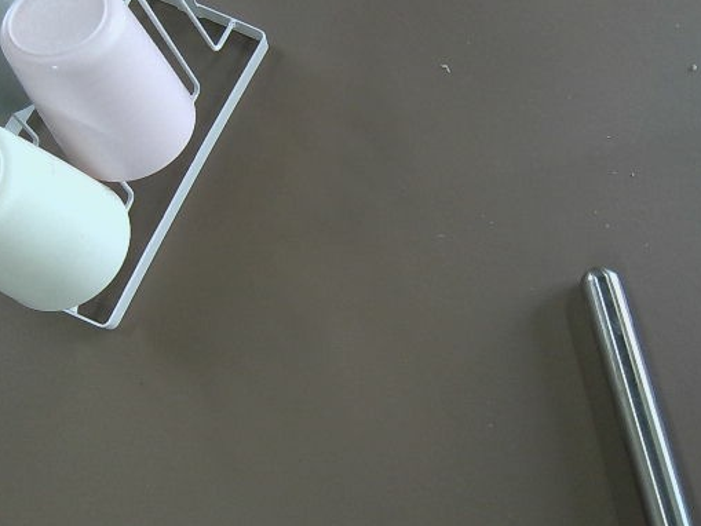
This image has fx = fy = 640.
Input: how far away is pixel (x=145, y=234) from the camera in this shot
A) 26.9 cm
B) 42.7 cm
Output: B)
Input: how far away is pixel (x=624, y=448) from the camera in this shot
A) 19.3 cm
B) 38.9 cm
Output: B)
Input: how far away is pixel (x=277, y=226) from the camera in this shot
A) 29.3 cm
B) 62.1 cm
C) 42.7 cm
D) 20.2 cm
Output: C)
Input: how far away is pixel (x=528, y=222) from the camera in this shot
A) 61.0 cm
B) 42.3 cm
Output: B)
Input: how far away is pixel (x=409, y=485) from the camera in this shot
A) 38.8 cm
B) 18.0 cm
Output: A)
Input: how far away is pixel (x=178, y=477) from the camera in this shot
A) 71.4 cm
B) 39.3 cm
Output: B)
